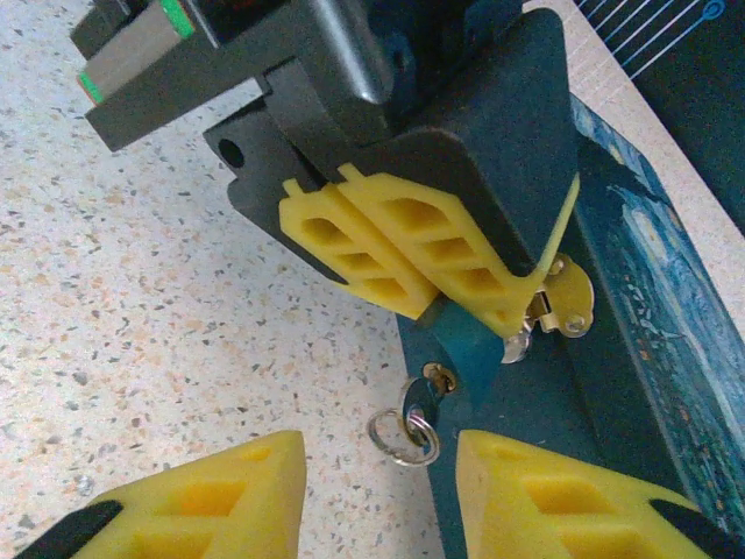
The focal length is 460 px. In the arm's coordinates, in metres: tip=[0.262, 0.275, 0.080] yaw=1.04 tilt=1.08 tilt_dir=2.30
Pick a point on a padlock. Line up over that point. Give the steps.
Padlock: at (466, 346)
Where the gripper would land: (272, 489)
Gap right in the picture ≈ 0.016 m
Gap up in the picture ≈ 0.024 m
Picture right, in the arm's axes = (cos(yaw), sin(yaw)) = (cos(1.04), sin(1.04)) = (0.506, 0.862)
Picture up, in the arm's axes = (-sin(yaw), cos(yaw)) = (-0.862, 0.506)
Move = gap right × picture right + gap up × picture up = 0.016 × (0.506, 0.862) + 0.024 × (-0.862, 0.506) = (-0.013, 0.026) m
Target = tip + move = (0.262, 0.275) + (-0.013, 0.026) = (0.249, 0.301) m
Distance to move = √((-0.013)² + 0.026²) = 0.029 m
Lined up to begin with (within 0.02 m)? 0.029 ≥ 0.02, so no
